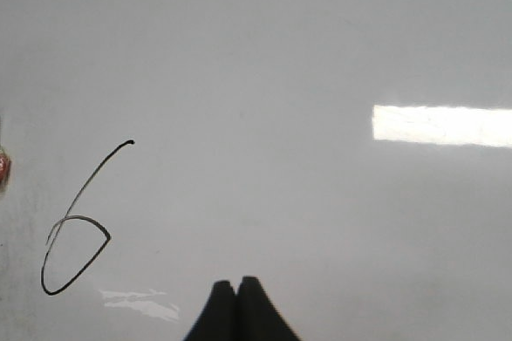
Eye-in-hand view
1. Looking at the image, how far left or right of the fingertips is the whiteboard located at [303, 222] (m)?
right 0.040 metres
